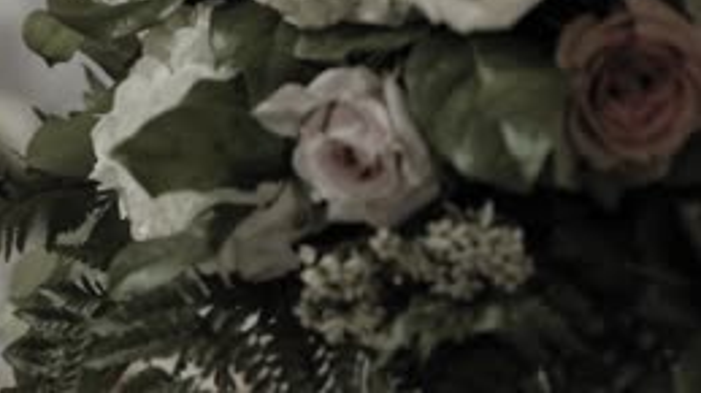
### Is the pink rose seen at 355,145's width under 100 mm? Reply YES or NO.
YES.

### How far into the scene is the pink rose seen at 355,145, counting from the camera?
938 mm.

